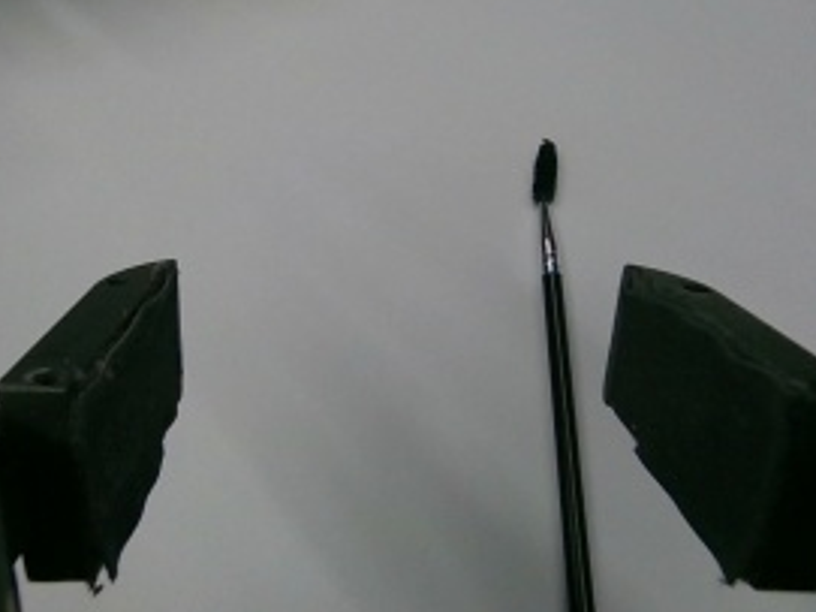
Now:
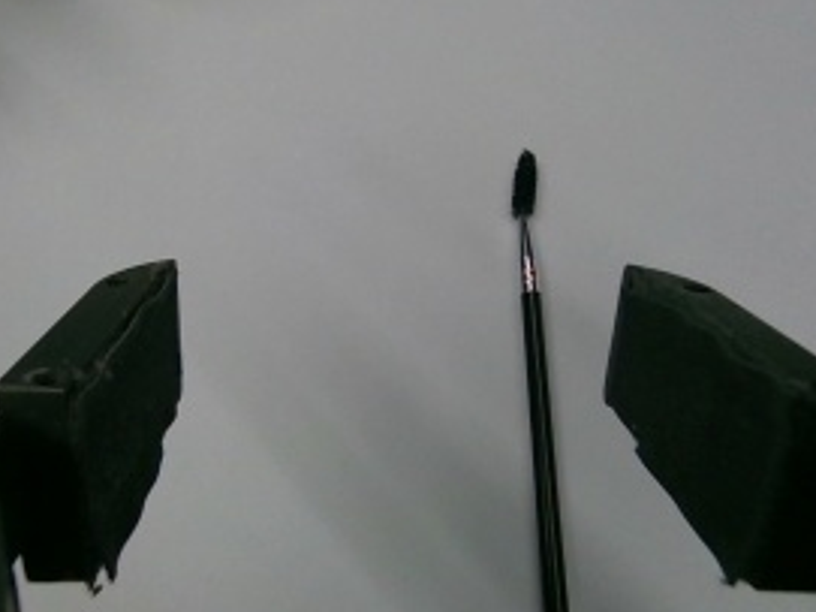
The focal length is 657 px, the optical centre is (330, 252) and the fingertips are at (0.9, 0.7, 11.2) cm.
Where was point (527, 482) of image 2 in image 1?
[546, 469]
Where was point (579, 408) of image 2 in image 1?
[594, 400]
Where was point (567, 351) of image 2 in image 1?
[585, 337]
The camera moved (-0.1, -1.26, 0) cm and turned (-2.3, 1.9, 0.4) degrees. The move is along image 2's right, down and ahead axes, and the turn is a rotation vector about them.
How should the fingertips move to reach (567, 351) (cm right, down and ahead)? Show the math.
Match in image 1: (585, 337)
Lens distortion: small
With the camera's turn undone = (585, 337) rotated by (2.3, -1.9, -0.4) degrees = (560, 308)
Parallax in y = 308 - 351 = -43 px
Pixels from centre = 308 - 252 = 56 px
Depth = (focal length * move down - pixels from centre * move ahead) / parallax = (657 * (-1.26) - 56 * 0) / (-43) = (-827.82 - 0) / (-43) = -827.82 / (-43) = 19.3 cm
Right of the camera = (x - centre x) * depth / focal length = (567 - 330) * 19.3 / 657 = 7.0 cm
Down from the camera = (y - centre y) * depth / focal length = (351 - 252) * 19.3 / 657 = 2.9 cm
From the fingertips = (right, down, depth) - fingertips = (7.0, 2.9, 19.3) - (0.9, 0.7, 11.2) = (6.1, 2.2, 8.1) cm
If I closed now, would that point be between the fingertips? no
